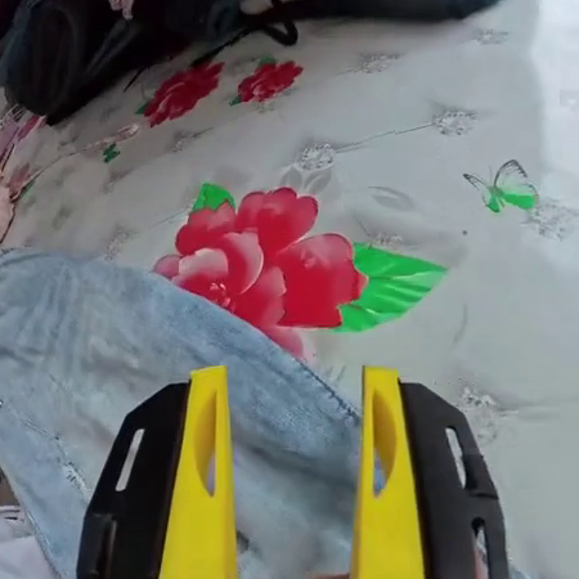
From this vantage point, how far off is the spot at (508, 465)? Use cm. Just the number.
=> 16.1
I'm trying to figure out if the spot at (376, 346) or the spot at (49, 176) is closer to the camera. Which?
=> spot at (376, 346)
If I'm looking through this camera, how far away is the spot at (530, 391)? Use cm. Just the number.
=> 17.3
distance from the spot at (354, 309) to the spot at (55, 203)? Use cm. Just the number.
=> 55.7
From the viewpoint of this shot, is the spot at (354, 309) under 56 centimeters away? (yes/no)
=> Yes
